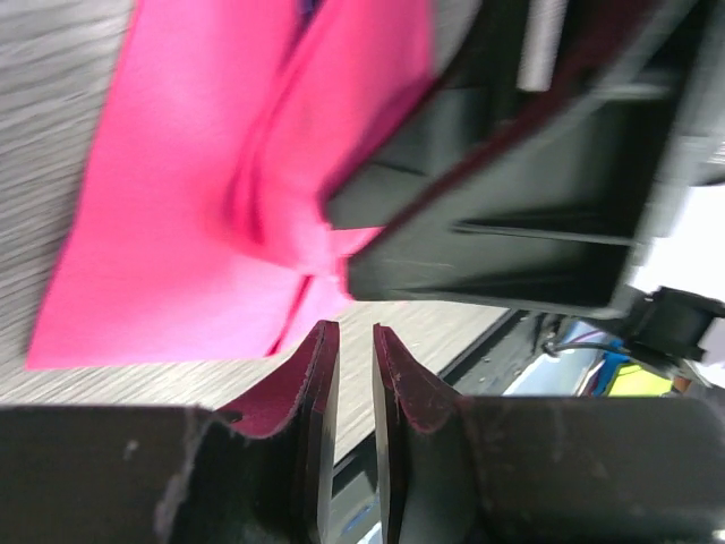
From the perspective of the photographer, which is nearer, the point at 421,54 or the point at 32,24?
the point at 32,24

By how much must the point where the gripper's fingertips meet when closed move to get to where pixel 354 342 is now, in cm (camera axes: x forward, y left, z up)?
(10.1, 0.2, -2.0)

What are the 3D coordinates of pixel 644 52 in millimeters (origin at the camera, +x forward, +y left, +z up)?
(97, -62, 49)

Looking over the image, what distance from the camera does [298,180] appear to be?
0.552ft

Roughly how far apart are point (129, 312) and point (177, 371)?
36mm

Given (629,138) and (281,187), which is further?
(281,187)

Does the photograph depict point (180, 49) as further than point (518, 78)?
No

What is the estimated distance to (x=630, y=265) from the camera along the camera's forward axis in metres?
0.121

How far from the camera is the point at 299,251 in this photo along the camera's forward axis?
7.17 inches

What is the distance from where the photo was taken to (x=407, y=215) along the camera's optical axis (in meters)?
0.125

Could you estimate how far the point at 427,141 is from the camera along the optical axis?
0.167 metres

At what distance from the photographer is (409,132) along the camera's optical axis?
0.539 feet

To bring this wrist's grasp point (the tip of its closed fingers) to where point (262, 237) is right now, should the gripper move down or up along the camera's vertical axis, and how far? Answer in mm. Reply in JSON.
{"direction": "up", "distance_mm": 32}

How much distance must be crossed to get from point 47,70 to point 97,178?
0.092ft

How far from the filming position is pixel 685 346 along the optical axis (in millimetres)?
420

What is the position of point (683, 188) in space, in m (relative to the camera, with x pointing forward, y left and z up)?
(0.113, -0.082, 0.022)

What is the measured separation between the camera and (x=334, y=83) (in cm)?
15.8

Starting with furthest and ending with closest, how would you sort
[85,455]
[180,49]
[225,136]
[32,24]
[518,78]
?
[518,78], [225,136], [180,49], [32,24], [85,455]

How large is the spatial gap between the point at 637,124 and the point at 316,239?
0.384ft

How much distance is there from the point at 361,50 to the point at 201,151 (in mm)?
67

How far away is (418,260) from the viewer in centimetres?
12.9

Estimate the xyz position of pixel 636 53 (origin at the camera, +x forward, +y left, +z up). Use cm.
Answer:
(9.5, -5.9, 4.8)

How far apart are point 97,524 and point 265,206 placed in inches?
5.59

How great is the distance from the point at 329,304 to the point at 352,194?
0.063m

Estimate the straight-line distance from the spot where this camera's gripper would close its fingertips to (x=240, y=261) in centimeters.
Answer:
5.3

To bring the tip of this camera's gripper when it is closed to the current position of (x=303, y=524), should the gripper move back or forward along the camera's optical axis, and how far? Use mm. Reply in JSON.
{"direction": "back", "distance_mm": 80}

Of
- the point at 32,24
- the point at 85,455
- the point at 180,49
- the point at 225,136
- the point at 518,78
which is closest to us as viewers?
the point at 85,455
